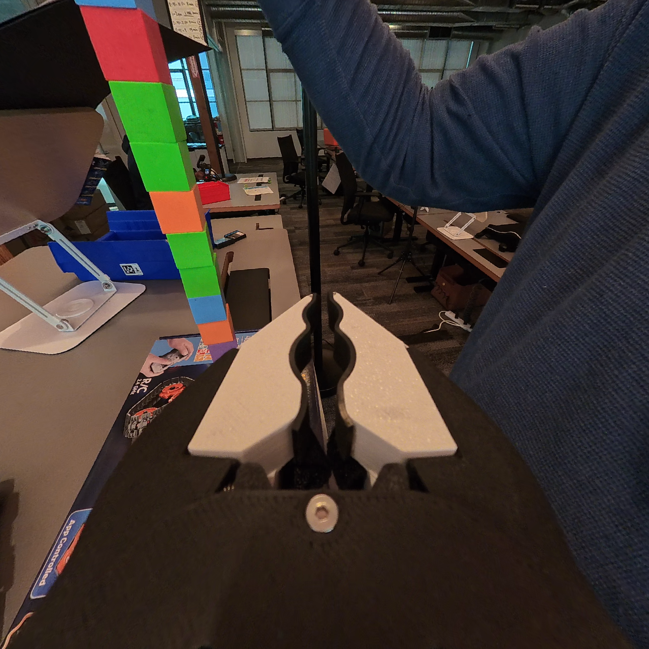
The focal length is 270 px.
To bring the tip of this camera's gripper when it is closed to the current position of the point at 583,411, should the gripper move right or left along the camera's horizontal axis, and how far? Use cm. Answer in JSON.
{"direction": "right", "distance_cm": 17.5}

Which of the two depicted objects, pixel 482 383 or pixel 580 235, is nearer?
pixel 580 235

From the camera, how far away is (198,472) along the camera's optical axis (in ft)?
0.195

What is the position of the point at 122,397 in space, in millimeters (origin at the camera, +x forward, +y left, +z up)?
(391, 290, -104)

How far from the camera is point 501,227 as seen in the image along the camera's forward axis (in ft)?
5.948

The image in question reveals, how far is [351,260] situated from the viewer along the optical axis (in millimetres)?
3123

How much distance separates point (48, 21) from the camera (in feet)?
0.714

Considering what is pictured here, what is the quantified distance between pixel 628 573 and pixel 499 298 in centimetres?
22.4

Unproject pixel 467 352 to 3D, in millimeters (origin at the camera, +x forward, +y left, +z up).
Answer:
(341, -179, -34)

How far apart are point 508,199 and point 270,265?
0.525 meters

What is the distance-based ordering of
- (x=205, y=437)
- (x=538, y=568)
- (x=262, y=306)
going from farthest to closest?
(x=262, y=306) > (x=205, y=437) > (x=538, y=568)

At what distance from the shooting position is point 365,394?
0.254 ft

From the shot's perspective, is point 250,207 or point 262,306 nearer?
point 262,306

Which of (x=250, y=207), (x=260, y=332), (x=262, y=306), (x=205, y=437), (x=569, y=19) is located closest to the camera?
(x=205, y=437)

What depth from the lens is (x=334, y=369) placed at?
1.726m

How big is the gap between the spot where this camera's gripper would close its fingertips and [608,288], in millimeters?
185

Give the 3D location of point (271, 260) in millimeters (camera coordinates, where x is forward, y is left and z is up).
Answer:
(727, 142, 171)

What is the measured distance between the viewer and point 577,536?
18.5 cm

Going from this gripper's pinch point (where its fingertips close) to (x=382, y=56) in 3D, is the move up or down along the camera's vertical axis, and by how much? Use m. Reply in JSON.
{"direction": "up", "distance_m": 0.255}

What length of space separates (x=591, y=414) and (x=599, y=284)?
0.283ft

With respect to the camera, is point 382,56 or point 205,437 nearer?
point 205,437

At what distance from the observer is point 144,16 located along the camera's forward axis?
12.6 cm

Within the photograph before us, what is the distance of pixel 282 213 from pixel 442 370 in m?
3.772

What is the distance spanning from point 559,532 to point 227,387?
8.0 cm

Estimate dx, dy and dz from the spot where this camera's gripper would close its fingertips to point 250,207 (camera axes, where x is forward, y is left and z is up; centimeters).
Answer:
(183.4, 53.6, 84.1)

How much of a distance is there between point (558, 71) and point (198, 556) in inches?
15.75

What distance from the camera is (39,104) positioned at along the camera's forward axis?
1.157ft
